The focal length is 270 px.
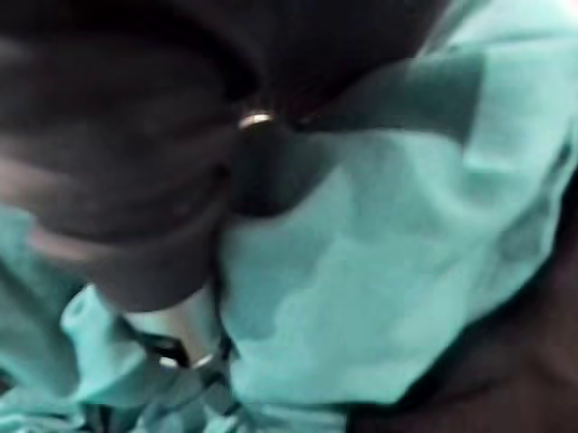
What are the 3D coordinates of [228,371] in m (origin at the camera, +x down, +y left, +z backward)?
(0.050, 0.018, -0.095)

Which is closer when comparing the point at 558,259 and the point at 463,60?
the point at 463,60

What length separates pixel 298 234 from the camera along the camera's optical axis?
8.1cm

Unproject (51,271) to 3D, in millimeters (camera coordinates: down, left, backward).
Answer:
(15, 76, -90)

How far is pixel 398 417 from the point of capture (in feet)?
0.313

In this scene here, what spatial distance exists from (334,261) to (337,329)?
26mm

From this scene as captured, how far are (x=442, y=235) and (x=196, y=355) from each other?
0.304ft

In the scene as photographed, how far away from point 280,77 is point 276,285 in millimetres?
59

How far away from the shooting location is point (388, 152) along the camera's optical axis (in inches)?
2.85

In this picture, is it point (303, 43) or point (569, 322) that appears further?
point (569, 322)

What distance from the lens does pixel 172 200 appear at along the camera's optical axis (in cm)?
6.8

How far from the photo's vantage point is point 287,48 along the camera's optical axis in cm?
6.5

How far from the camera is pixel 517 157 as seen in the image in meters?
0.079

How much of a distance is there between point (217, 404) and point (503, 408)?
0.338 ft

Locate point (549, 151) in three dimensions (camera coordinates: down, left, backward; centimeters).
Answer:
(-2.2, -7.8, -7.9)

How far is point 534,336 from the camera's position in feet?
0.304

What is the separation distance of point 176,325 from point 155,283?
18 millimetres

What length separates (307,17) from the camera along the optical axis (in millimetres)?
65

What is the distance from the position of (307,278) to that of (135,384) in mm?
73

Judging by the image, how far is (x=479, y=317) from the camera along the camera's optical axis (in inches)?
3.47
